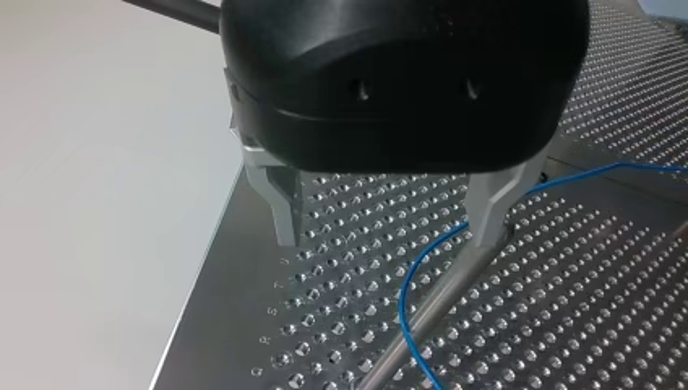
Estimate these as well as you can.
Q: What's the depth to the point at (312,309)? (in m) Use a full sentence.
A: The range from the camera to the point at (312,309) is 0.317 m.
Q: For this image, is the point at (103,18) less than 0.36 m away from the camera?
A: no
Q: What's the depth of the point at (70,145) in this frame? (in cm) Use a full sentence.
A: From the lens, the point at (70,145) is about 36.4 cm away.
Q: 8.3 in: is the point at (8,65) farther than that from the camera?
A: yes
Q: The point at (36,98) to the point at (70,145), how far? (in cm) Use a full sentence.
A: A straight line from the point at (36,98) to the point at (70,145) would be 6.6 cm long.
